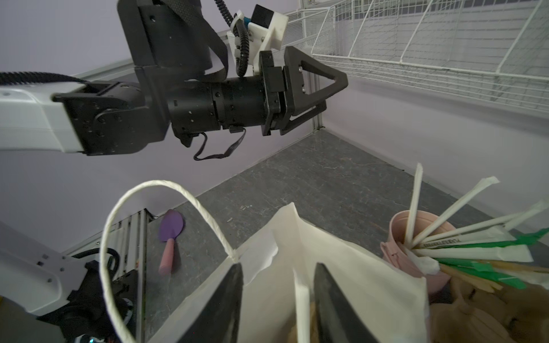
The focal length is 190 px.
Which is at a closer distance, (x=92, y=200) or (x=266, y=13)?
(x=266, y=13)

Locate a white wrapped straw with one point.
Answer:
(302, 296)

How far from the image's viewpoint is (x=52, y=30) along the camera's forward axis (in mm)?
398

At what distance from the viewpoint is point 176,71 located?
7.38 inches

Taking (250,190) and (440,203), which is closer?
(440,203)

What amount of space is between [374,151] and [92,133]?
0.68 m

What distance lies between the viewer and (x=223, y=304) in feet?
0.23

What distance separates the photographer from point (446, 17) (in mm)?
367

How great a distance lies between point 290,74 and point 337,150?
51.9 cm

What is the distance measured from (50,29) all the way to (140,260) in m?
0.52

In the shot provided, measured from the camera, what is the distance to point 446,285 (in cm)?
30.9

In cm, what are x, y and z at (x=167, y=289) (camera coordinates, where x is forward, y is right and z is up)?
(43.4, -24.8, -26.5)

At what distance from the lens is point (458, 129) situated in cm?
42.5

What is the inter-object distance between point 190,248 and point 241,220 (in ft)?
0.47

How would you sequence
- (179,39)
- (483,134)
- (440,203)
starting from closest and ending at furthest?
(179,39), (483,134), (440,203)

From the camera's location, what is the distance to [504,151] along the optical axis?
0.38 m

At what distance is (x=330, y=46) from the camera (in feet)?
1.79

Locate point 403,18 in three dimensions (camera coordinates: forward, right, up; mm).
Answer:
(424, 278, 302)
